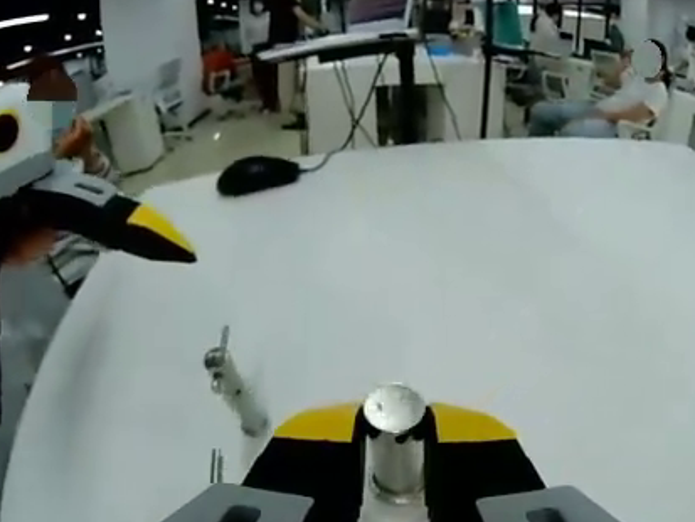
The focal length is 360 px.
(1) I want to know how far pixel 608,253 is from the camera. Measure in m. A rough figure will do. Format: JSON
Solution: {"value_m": 0.27}
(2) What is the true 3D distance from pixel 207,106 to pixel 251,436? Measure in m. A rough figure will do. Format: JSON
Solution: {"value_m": 5.05}
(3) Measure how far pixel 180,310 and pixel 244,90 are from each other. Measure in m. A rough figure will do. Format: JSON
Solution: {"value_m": 4.68}
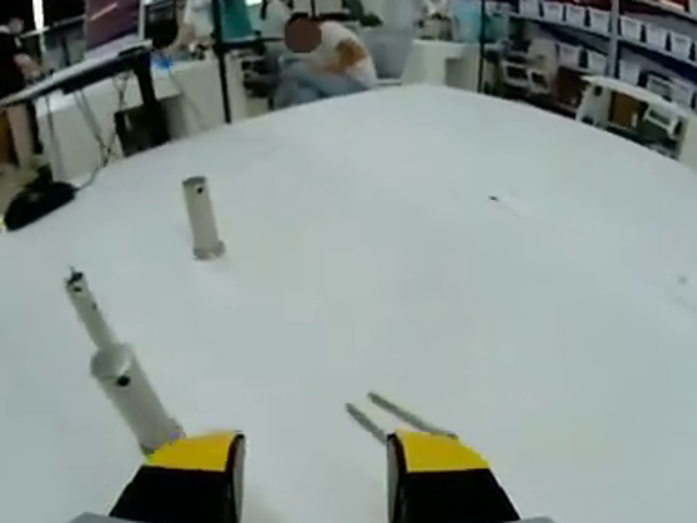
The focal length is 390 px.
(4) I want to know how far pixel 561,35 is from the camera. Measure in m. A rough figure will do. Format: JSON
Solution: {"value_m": 3.72}
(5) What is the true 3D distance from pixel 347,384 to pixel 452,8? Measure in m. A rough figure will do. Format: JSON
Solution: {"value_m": 4.59}
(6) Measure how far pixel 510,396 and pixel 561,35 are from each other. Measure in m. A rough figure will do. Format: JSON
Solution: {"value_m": 5.32}
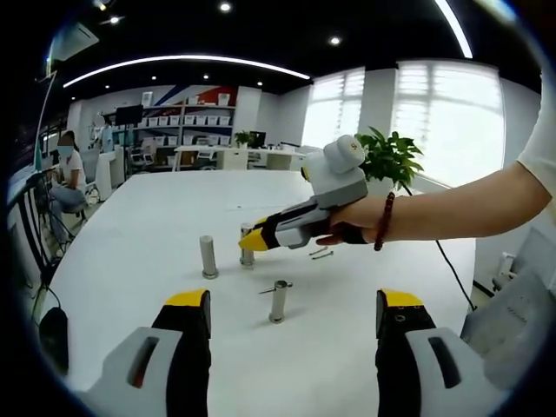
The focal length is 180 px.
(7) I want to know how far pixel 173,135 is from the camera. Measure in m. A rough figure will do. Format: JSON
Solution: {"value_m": 3.90}
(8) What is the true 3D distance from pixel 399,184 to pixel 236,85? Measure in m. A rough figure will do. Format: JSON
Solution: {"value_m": 5.50}
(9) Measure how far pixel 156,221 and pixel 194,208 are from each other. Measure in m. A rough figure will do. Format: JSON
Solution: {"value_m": 0.12}
